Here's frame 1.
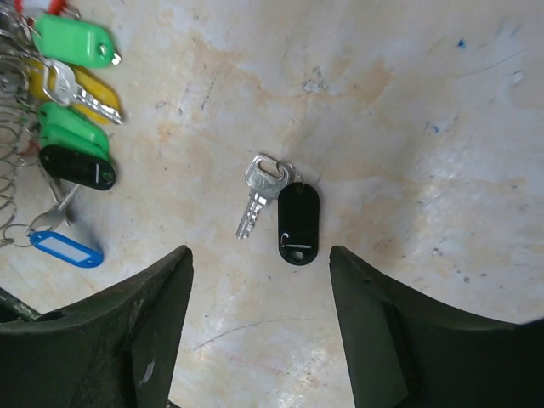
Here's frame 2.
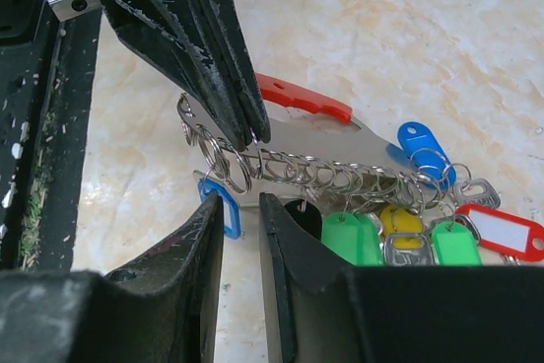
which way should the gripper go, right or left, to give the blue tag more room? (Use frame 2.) left
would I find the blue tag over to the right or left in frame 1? left
